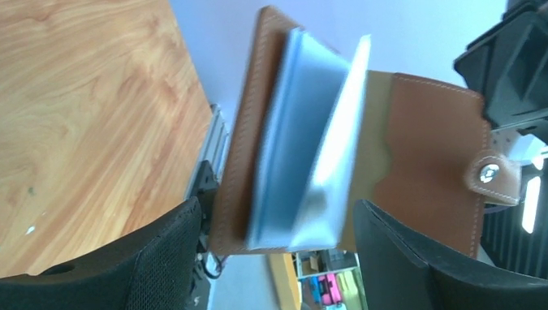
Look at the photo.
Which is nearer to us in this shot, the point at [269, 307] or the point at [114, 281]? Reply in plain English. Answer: The point at [114, 281] is closer.
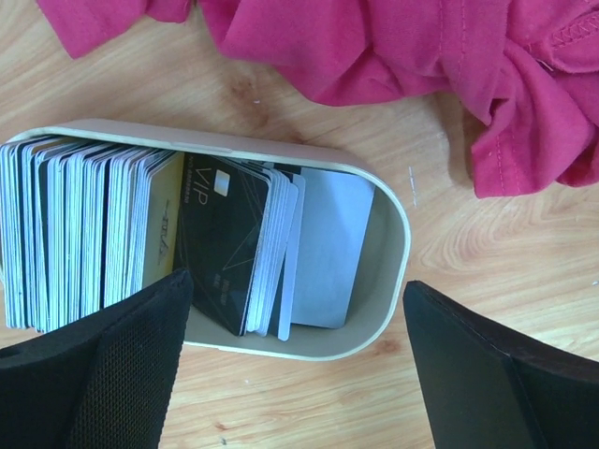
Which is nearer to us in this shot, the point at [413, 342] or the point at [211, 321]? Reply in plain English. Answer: The point at [413, 342] is closer.
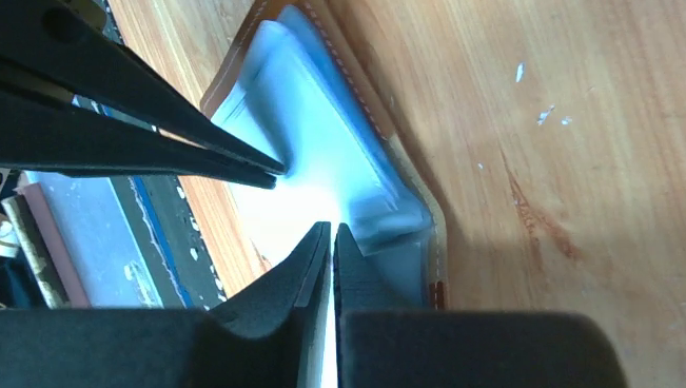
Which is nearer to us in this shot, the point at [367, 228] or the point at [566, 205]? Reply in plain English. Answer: The point at [566, 205] is closer.
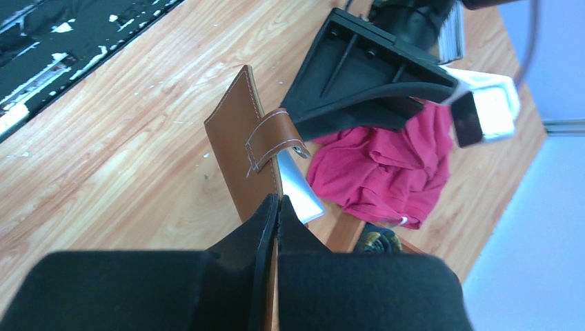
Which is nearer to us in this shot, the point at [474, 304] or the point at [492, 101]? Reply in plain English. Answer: The point at [492, 101] is closer.
